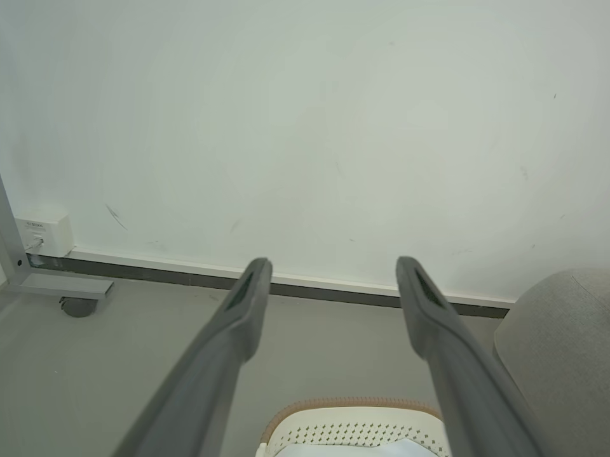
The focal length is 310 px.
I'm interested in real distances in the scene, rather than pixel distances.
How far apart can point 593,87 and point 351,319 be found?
0.735 metres

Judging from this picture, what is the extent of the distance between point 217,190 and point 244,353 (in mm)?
641

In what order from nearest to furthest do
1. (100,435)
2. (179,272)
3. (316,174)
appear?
(100,435) → (316,174) → (179,272)

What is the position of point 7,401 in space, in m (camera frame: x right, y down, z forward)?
(-0.493, 0.286, 0.503)

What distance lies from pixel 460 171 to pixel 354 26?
0.365 meters

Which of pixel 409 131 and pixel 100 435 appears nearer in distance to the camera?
pixel 100 435

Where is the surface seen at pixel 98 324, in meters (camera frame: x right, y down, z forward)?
(-0.436, 0.203, 0.666)

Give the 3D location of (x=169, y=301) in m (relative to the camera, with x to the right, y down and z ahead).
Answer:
(-0.323, 0.175, 0.757)

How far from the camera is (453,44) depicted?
554 millimetres

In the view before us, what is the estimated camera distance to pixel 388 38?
1.812 feet

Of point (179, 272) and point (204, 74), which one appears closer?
point (204, 74)

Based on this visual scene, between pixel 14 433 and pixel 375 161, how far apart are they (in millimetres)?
782

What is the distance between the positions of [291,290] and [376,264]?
0.234 m

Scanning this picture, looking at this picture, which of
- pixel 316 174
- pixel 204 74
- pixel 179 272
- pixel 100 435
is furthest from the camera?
pixel 179 272

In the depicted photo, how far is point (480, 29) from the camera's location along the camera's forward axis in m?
0.541

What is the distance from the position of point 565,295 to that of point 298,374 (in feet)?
1.732

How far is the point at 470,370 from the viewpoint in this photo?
63mm

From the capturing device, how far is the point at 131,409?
525 mm

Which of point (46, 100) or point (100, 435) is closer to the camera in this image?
point (100, 435)

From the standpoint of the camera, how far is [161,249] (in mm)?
761

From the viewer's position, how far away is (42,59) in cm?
57.2

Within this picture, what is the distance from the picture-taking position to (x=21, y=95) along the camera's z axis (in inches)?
23.62

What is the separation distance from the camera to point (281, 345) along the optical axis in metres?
0.693
